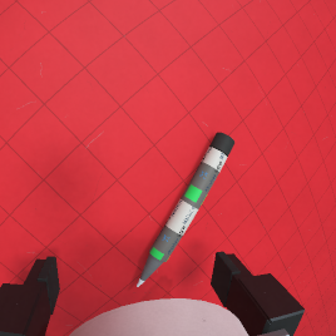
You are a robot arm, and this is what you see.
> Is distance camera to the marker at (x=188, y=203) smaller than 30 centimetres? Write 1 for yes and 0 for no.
1
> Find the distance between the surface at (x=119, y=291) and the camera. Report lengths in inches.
7.3 inches
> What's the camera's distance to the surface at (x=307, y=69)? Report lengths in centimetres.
22.3 centimetres
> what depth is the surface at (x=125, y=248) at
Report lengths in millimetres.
181 millimetres
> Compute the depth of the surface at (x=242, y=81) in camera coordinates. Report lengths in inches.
7.7 inches
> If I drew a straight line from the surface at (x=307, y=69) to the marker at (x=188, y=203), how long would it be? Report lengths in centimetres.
18.5 centimetres
